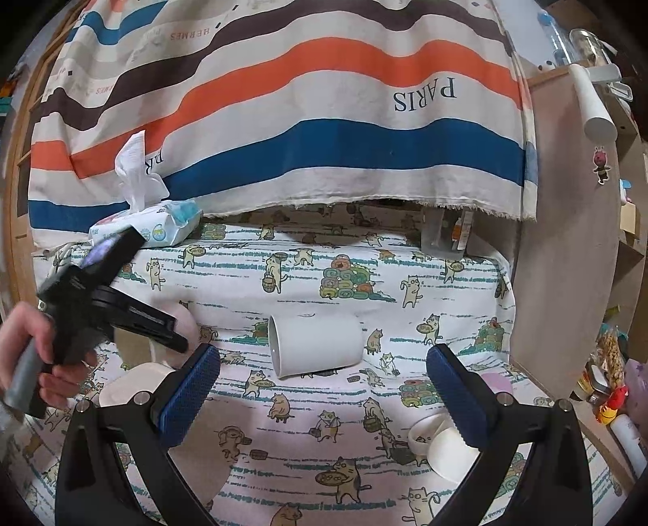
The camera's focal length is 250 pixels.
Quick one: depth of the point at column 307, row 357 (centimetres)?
28.1 centimetres.
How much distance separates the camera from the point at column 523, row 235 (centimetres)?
32.3 centimetres.
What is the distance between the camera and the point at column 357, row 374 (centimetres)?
31.1 centimetres.
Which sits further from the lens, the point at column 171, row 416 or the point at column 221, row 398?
The point at column 221, row 398.
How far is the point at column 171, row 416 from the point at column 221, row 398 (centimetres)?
22.6 centimetres.
